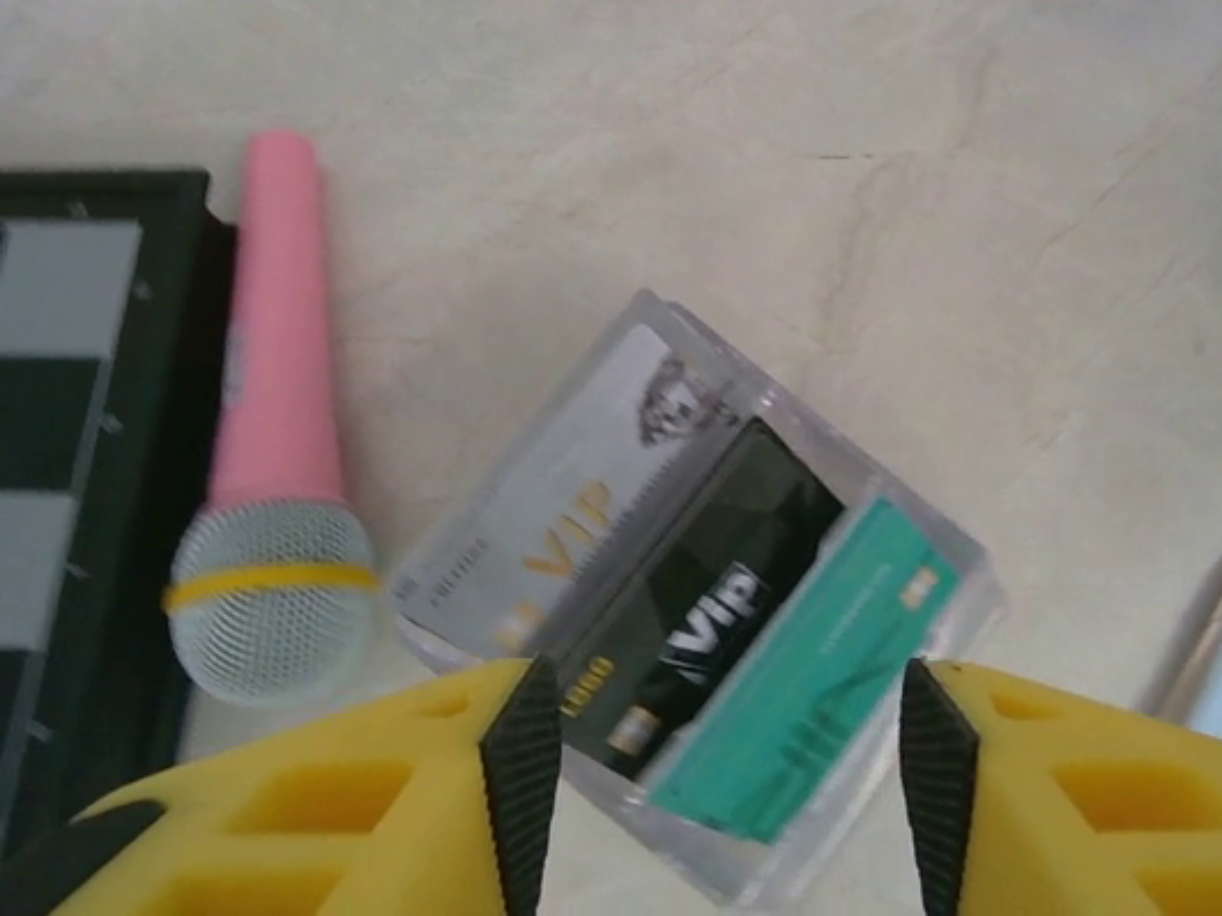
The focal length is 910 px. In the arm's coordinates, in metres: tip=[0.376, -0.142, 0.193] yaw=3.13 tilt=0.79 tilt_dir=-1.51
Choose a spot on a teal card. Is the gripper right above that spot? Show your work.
Teal card: pixel (829, 663)
Spot straight below the gripper: (764, 689)
Gap right in the image ≈ 0.016 m
Gap up in the image ≈ 0.005 m
Image right, in the arm's axes = (cos(yaw), sin(yaw)) = (cos(3.13), sin(3.13)) = (-1.000, 0.012)
Image up, in the arm's axes = (-sin(yaw), cos(yaw)) = (-0.012, -1.000)
Move = gap right · image right + gap up · image up = 0.016 · (-1.000, 0.012) + 0.005 · (-0.012, -1.000) = (-0.016, -0.005) m
New position = tip + move = (0.376, -0.142) + (-0.016, -0.005) = (0.360, -0.147) m
Length of the move = √((-0.016)² + (-0.005)²) = 0.017 m
Lined up (within 0.02 m)? 0.017 < 0.02, so yes
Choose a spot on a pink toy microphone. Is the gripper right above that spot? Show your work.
Pink toy microphone: pixel (272, 433)
Spot straight below the gripper: (764, 689)
Gap right in the image ≈ -0.137 m
Gap up in the image ≈ 0.067 m
Image right, in the arm's axes = (cos(yaw), sin(yaw)) = (cos(3.13), sin(3.13)) = (-1.000, 0.012)
Image up, in the arm's axes = (-sin(yaw), cos(yaw)) = (-0.012, -1.000)
Move = gap right · image right + gap up · image up = -0.137 · (-1.000, 0.012) + 0.067 · (-0.012, -1.000) = (0.136, -0.069) m
New position = tip + move = (0.376, -0.142) + (0.136, -0.069) = (0.512, -0.211) m
Length of the move = √(0.136² + (-0.069)²) = 0.153 m
Lined up (within 0.02 m)? 0.153 ≥ 0.02, so no
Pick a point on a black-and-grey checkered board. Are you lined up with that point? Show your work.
Black-and-grey checkered board: pixel (70, 502)
Spot straight below the gripper: (764, 689)
Gap right in the image ≈ -0.187 m
Gap up in the image ≈ 0.047 m
Image right, in the arm's axes = (cos(yaw), sin(yaw)) = (cos(3.13), sin(3.13)) = (-1.000, 0.012)
Image up, in the arm's axes = (-sin(yaw), cos(yaw)) = (-0.012, -1.000)
Move = gap right · image right + gap up · image up = -0.187 · (-1.000, 0.012) + 0.047 · (-0.012, -1.000) = (0.186, -0.049) m
New position = tip + move = (0.376, -0.142) + (0.186, -0.049) = (0.562, -0.191) m
Length of the move = √(0.186² + (-0.049)²) = 0.192 m
Lined up (within 0.02 m)? 0.192 ≥ 0.02, so no
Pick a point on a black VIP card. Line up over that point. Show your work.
Black VIP card: pixel (714, 606)
Spot straight below the gripper: (764, 689)
Gap right in the image ≈ -0.012 m
Gap up in the image ≈ 0.019 m
Image right, in the arm's axes = (cos(yaw), sin(yaw)) = (cos(3.13), sin(3.13)) = (-1.000, 0.012)
Image up, in the arm's axes = (-sin(yaw), cos(yaw)) = (-0.012, -1.000)
Move = gap right · image right + gap up · image up = -0.012 · (-1.000, 0.012) + 0.019 · (-0.012, -1.000) = (0.012, -0.019) m
New position = tip + move = (0.376, -0.142) + (0.012, -0.019) = (0.388, -0.161) m
Length of the move = √(0.012² + (-0.019)²) = 0.022 m
Lined up to begin with (within 0.02 m)? 0.022 ≥ 0.02, so no
